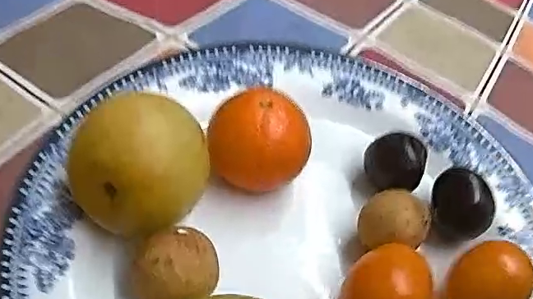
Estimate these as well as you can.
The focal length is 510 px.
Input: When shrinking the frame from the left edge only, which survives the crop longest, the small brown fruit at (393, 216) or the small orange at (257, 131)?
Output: the small brown fruit
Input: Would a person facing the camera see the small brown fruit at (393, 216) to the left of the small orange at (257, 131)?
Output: yes
